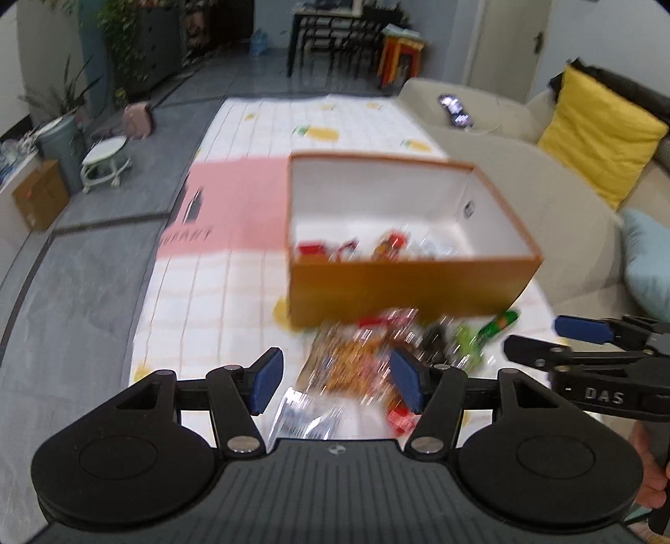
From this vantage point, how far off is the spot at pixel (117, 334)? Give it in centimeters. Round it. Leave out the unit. 74
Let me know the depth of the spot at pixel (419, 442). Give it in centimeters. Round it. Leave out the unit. 6
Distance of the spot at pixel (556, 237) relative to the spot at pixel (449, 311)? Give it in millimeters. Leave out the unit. 408
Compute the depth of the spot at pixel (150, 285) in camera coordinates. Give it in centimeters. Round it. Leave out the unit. 38
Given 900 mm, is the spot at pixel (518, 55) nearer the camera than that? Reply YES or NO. NO
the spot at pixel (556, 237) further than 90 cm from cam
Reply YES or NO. NO
